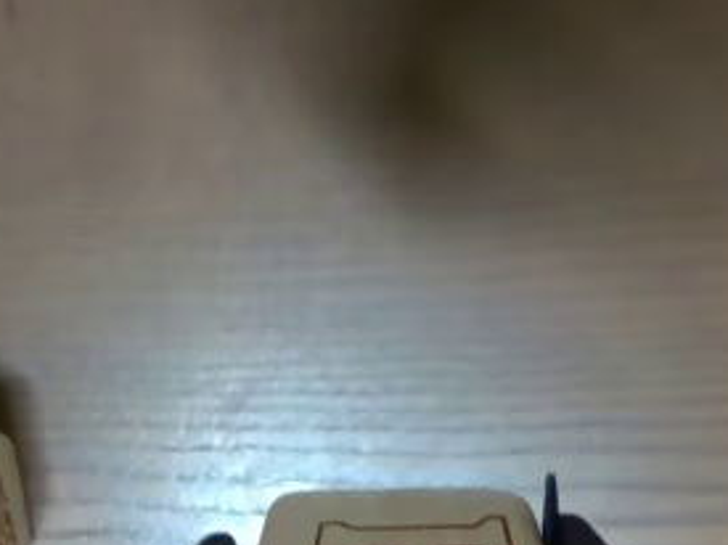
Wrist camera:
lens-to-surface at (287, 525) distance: 9.0 cm.
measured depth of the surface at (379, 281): 18.7 cm.
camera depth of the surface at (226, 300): 18.9 cm.
